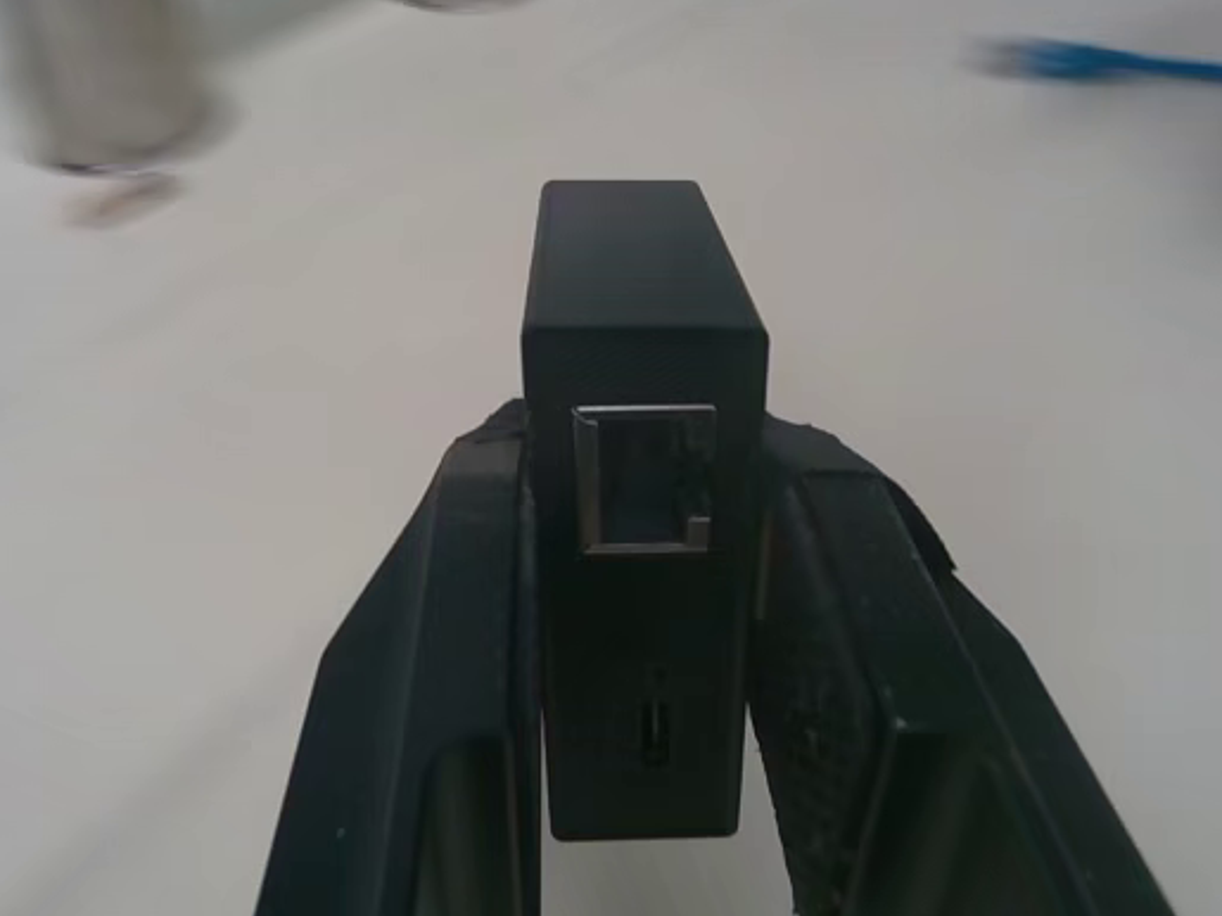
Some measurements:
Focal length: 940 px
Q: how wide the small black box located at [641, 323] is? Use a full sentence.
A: For the small black box located at [641, 323], the width is 1.8 cm.
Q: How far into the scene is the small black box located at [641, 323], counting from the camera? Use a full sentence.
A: Measured from the camera, the small black box located at [641, 323] is 7.3 cm away.
